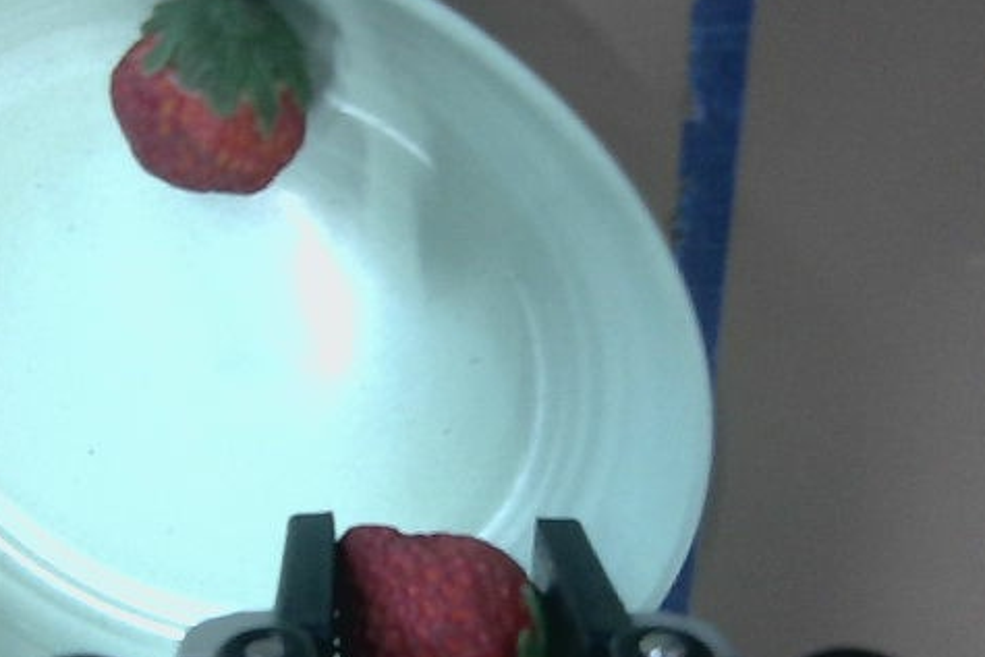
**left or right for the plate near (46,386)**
left

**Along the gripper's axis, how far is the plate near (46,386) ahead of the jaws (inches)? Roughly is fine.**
2

